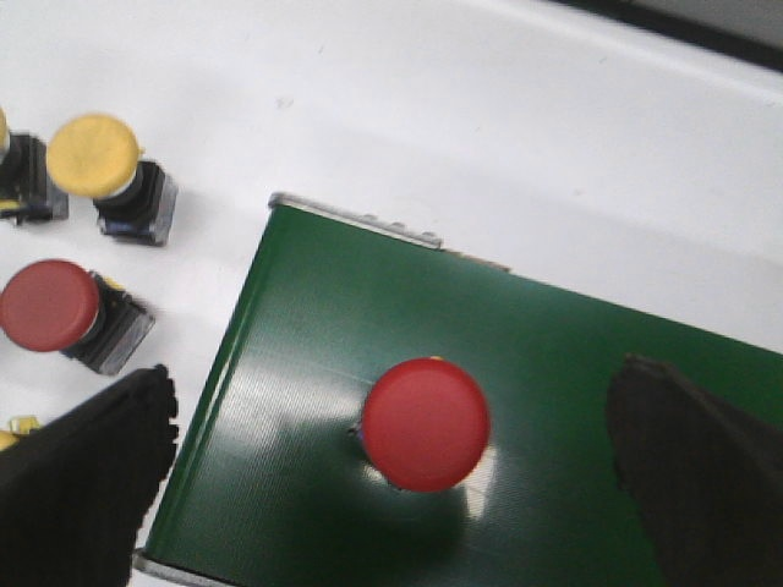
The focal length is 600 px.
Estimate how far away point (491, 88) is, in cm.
36.3
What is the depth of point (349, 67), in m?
0.360
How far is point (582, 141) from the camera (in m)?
0.358
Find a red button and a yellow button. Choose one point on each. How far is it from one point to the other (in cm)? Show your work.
Red button: pixel (425, 418), depth ≈ 17.7 cm
Yellow button: pixel (93, 153), depth ≈ 25.6 cm
Gap across the image ≈ 16.5 cm
Depth gap = 25.6 − 17.7 = 7.9 cm
Straight-line distance = √(gap across the image² + depth gap²) = √(16.5² + 7.9²) = 18.3 cm
